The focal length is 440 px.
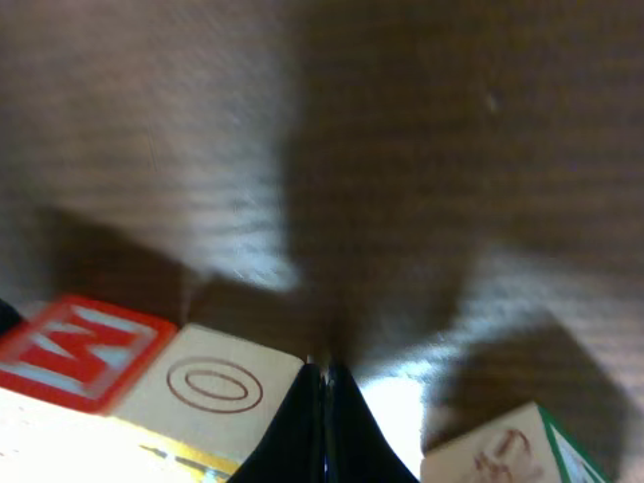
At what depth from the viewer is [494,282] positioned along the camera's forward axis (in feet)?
0.267

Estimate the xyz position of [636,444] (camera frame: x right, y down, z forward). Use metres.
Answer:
(0.064, 0.041, 0.089)

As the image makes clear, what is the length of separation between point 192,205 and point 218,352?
3.3cm

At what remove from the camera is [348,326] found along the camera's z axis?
0.092 m

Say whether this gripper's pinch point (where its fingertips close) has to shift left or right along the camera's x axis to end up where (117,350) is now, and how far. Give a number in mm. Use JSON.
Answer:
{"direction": "left", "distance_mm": 43}

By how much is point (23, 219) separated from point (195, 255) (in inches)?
1.69

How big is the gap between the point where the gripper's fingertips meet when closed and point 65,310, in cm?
6.1

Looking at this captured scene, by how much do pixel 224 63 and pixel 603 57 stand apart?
6.0cm

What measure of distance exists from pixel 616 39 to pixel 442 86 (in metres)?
0.025

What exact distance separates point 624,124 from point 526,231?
0.022m

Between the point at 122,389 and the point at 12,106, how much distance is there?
0.062 m

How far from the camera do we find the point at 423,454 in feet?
0.331

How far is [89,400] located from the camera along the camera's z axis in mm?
83

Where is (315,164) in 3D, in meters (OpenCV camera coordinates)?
(-0.001, -0.014, 0.080)

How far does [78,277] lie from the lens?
102mm

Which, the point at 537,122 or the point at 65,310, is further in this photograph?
the point at 65,310

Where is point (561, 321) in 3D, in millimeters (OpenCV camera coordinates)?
(45, 15, 82)

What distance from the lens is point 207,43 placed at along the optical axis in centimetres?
7.5

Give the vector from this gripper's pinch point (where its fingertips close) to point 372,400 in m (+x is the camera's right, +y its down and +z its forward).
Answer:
(0.013, 0.001, 0.003)

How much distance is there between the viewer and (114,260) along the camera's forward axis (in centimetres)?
9.8

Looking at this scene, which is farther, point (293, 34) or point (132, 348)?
point (132, 348)

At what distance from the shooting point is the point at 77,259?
0.328 ft

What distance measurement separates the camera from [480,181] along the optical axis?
0.075 metres

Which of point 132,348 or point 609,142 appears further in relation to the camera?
point 132,348
